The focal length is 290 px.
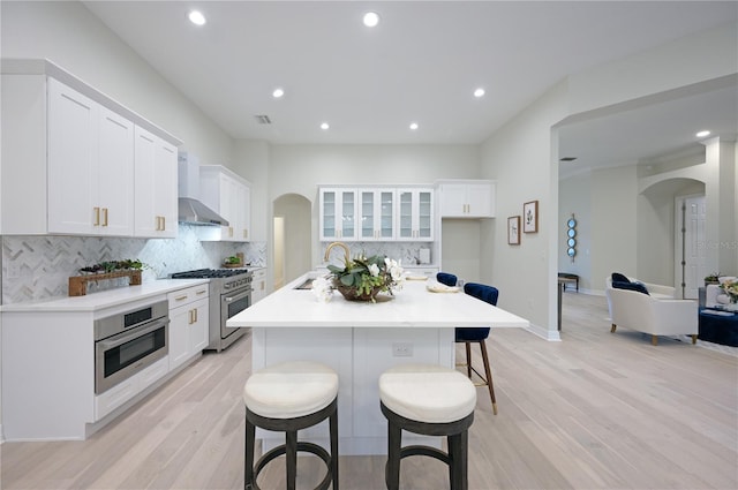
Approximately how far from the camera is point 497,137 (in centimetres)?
521

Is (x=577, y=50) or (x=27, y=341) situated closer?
(x=27, y=341)

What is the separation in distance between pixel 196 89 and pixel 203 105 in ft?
1.56

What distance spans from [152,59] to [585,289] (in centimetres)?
986

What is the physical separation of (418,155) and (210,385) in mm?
5077

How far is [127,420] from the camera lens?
215 centimetres

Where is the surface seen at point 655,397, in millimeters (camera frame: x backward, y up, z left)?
(-2482, -1302, -2452)

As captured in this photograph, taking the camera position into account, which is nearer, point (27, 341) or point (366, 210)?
point (27, 341)

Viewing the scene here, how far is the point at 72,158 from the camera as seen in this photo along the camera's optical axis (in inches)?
79.7

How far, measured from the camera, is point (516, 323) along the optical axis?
1428mm

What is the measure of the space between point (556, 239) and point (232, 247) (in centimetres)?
528

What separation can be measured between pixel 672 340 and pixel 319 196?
575cm

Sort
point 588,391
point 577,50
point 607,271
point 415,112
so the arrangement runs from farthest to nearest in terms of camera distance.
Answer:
point 607,271 > point 415,112 > point 577,50 > point 588,391

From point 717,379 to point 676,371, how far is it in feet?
0.90

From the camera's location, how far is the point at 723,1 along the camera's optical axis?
96.0 inches

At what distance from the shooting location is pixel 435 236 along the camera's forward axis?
5.46 m

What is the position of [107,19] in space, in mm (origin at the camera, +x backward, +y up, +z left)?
(-2605, 2030, 2346)

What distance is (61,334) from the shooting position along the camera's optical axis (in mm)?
1907

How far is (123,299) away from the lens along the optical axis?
84.9 inches

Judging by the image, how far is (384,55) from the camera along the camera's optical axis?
311cm

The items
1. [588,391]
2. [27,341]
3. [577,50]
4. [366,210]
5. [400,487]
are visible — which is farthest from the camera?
[366,210]

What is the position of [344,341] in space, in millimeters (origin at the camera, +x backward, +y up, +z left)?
(-1726, -576, 147)
